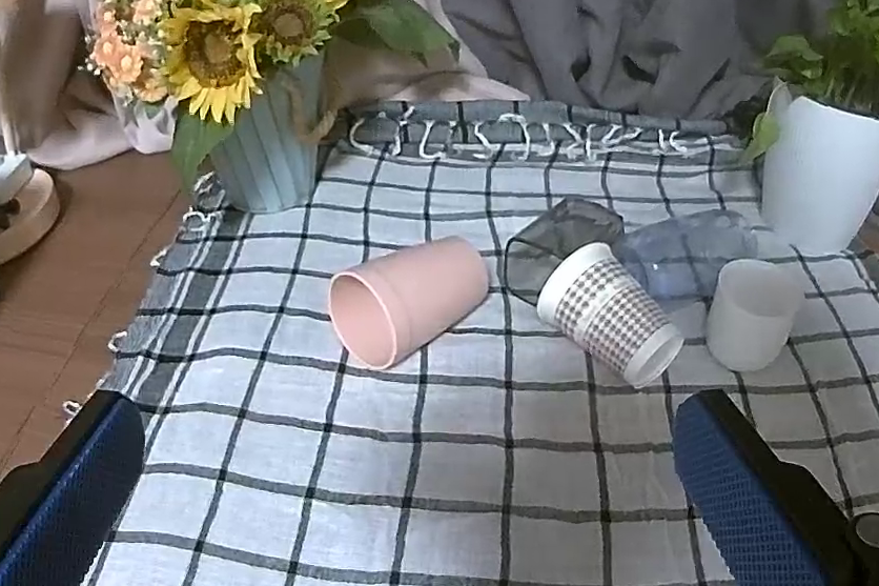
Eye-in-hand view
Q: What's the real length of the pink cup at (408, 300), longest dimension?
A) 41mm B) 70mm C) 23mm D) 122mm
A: D) 122mm
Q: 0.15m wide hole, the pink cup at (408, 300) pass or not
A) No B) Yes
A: B) Yes
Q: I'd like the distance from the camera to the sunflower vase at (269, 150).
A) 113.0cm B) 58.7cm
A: B) 58.7cm
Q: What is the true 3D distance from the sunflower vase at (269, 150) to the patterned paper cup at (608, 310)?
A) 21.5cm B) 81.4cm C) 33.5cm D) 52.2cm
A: C) 33.5cm
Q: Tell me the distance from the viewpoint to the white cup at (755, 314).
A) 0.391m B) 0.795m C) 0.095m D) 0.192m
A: A) 0.391m
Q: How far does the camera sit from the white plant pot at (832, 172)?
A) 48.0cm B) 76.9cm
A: A) 48.0cm
